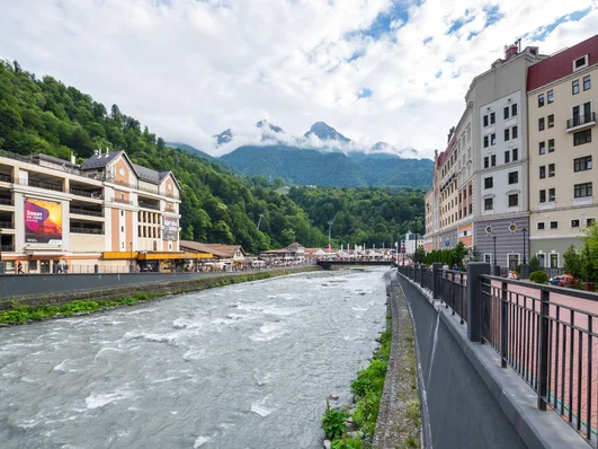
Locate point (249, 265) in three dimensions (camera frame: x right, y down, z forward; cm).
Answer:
(-978, 807, 7144)

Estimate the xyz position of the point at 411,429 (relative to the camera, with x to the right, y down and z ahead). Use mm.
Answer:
(1987, 3622, 6540)

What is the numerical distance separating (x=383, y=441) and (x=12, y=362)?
49.4ft

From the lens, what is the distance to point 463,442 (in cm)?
394

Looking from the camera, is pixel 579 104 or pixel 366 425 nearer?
pixel 366 425

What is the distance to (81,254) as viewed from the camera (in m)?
38.1

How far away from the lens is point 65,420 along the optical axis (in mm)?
9421

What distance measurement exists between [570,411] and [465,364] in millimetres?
2242

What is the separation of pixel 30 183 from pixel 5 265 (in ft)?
30.4

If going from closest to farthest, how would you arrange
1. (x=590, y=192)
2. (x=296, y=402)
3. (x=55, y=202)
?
1. (x=296, y=402)
2. (x=590, y=192)
3. (x=55, y=202)

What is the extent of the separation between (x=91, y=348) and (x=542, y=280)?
21168 millimetres

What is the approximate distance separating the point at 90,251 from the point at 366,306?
3051 centimetres

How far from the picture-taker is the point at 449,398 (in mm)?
4974

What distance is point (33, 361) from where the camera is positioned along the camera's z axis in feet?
46.7

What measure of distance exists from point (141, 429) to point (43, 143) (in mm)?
73177

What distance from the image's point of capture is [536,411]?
9.26ft

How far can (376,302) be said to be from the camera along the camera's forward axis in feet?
104

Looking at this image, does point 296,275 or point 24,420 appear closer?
point 24,420

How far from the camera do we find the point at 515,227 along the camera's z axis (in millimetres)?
34749

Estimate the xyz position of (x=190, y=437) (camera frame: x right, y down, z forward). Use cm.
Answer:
(-261, 512, 875)

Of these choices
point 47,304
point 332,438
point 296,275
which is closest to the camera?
point 332,438

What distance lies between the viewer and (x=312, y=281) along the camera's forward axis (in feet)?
185

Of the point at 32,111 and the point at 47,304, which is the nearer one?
the point at 47,304
